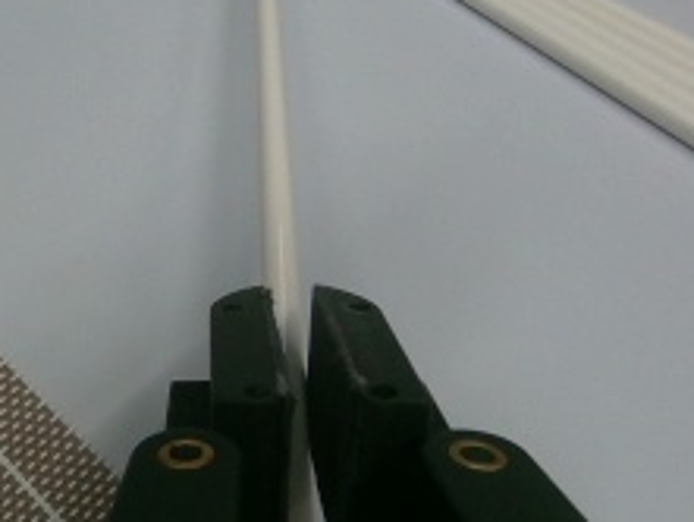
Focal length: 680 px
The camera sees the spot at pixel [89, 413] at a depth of 12.2 centimeters.
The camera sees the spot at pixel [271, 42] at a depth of 17.8 centimeters.
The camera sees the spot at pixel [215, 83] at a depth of 17.0 centimeters.
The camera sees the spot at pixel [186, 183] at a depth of 15.3 centimeters.
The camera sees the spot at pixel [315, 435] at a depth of 9.3 centimeters.
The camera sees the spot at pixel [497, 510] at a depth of 6.5 centimeters.
